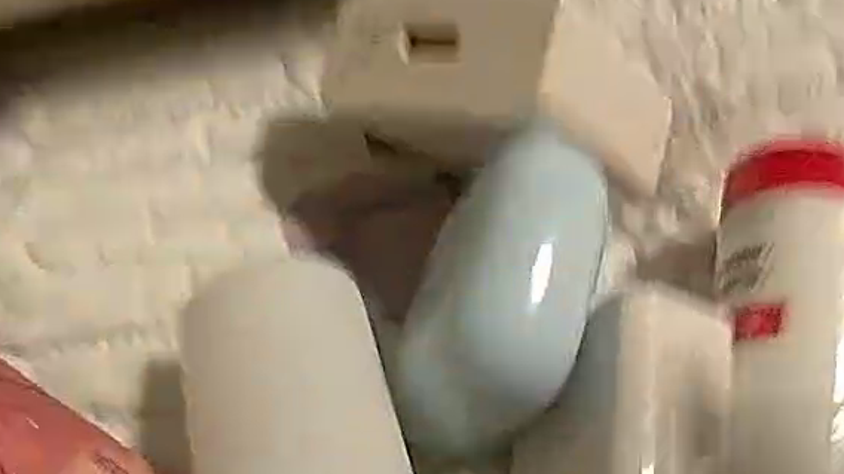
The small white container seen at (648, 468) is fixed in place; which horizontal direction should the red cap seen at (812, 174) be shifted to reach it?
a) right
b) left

b)

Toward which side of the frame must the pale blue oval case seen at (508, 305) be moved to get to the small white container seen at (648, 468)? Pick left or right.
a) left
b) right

b)

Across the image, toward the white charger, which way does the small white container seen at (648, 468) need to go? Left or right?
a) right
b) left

b)

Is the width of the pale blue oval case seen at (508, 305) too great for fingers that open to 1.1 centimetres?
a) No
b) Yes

b)

